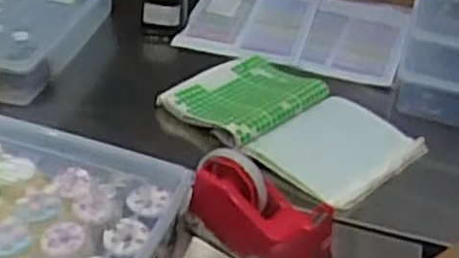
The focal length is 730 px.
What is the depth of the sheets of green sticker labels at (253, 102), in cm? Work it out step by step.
Edges: (156, 103), (329, 89)
Actual span ≈ 25.2 cm
Apparent span = √((329 - 156)² + (103 - 89)²) = 174 px
Depth = focal length · actual span / apparent span = 730 · 25.2 / 174 = 105.7 cm
